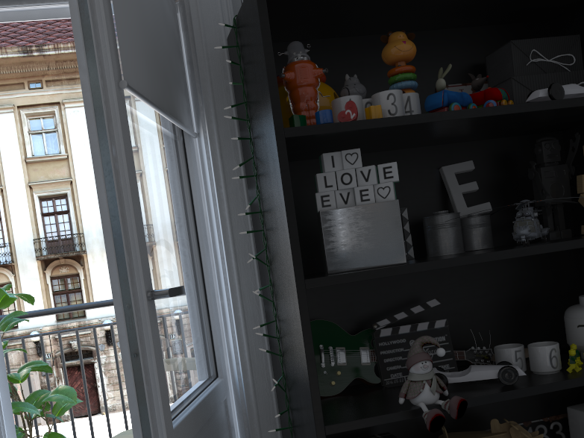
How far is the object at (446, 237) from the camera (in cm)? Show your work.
Edge pixels: (440, 211), (446, 256)
True size ~ 11.5 cm
Size in the image = sqrt((446 - 440)**2 + (256 - 211)**2) = 45 px
Focal length ~ 660 px
Distance from the camera = focal length * true size / size in the image = 660 * 11.5 / 45 = 168.7 cm
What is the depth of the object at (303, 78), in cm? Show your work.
Edge pixels: (294, 41), (315, 124)
True size ~ 18.5 cm
Size in the image = sqrt((315 - 294)**2 + (124 - 41)**2) = 86 px
Distance from the camera = focal length * true size / size in the image = 660 * 18.5 / 86 = 142.0 cm
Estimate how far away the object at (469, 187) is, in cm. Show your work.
Edge pixels: (456, 163), (474, 213)
True size ~ 13.9 cm
Size in the image = sqrt((474 - 456)**2 + (213 - 163)**2) = 53 px
Distance from the camera = focal length * true size / size in the image = 660 * 13.9 / 53 = 173.1 cm
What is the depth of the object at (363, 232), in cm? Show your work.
Edge pixels: (323, 243), (402, 231)
True size ~ 17.8 cm
Size in the image = sqrt((402 - 323)**2 + (243 - 231)**2) = 80 px
Distance from the camera = focal length * true size / size in the image = 660 * 17.8 / 80 = 146.8 cm
